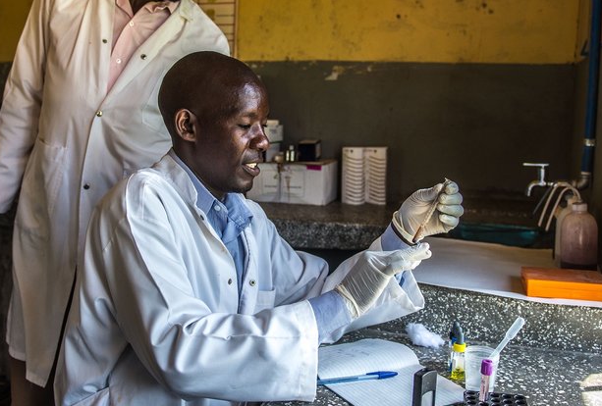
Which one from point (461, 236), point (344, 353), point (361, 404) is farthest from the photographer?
point (461, 236)

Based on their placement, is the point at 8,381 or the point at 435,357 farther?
the point at 8,381

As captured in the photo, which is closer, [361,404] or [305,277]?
[361,404]

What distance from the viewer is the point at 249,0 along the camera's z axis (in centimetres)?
283

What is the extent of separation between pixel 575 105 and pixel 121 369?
185cm

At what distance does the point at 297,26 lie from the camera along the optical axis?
110 inches

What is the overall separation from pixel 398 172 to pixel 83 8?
53.4 inches

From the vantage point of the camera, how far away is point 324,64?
9.12 feet

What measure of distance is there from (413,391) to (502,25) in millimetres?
1793

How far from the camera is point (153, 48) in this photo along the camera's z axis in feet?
6.18

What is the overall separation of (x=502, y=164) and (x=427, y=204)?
1.13m

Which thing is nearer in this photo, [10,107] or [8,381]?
[10,107]

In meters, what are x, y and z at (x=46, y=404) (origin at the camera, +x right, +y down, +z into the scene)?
(-0.72, 0.57, 1.99)

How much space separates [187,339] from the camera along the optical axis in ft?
3.74

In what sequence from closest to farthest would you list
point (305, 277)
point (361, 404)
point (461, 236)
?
1. point (361, 404)
2. point (305, 277)
3. point (461, 236)

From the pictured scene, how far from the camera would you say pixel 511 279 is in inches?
70.0

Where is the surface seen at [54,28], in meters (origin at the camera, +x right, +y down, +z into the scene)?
(-0.69, -0.48, 1.91)

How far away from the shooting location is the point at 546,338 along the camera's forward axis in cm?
158

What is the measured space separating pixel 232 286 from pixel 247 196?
1211 millimetres

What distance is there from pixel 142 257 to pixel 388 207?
1.52 meters

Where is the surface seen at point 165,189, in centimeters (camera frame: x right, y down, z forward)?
(-26, -3, 133)

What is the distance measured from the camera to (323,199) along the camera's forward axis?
2574 millimetres

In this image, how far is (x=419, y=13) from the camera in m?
2.65
